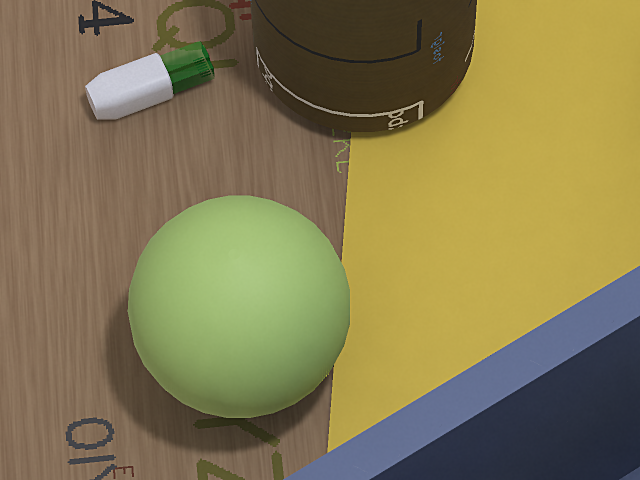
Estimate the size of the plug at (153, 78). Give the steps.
Actual span ~ 4.2 cm
Endpoints: (90, 102), (209, 58)
Span in pixels = sqrt((209 - 90)**2 + (102 - 58)**2) = 127 px
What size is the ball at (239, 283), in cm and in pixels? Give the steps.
Actual span ~ 6.5 cm
Endpoints: (239, 196), (239, 417)
Span in pixels = 417 - 196 = 221 px
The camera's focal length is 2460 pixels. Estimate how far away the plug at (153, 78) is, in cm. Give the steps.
Distance = focal length * actual span / span in pixels = 2460 * 4.2 / 127 = 81.4 cm
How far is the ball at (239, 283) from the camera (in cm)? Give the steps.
Distance = focal length * actual span / span in pixels = 2460 * 6.5 / 221 = 72.4 cm
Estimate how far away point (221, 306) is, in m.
0.704
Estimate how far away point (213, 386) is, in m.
0.714
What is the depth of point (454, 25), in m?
0.764
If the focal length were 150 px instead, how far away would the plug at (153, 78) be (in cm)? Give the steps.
Distance = focal length * actual span / span in pixels = 150 * 4.2 / 127 = 5.0 cm
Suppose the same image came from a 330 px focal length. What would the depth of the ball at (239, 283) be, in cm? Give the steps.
Distance = focal length * actual span / span in pixels = 330 * 6.5 / 221 = 9.7 cm
